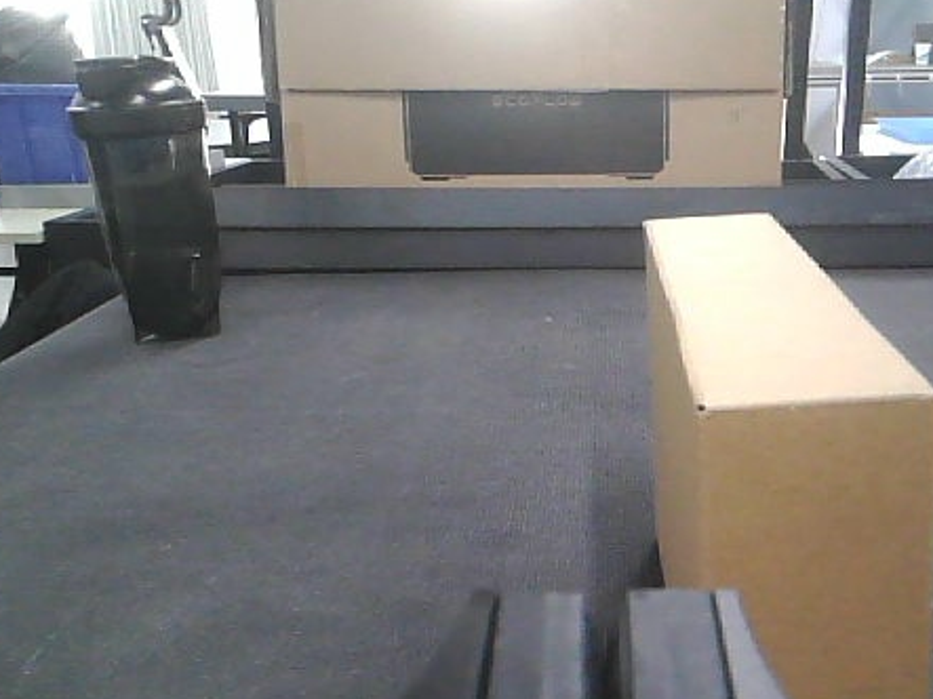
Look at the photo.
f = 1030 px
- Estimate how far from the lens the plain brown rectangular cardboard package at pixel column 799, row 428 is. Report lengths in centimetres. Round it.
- Close to 23 centimetres.
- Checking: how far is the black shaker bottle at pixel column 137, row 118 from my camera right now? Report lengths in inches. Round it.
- Around 28 inches.
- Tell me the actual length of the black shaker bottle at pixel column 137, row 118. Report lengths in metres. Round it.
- Around 0.20 metres long.
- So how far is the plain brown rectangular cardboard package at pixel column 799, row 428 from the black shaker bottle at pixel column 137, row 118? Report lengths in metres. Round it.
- approx 0.63 metres
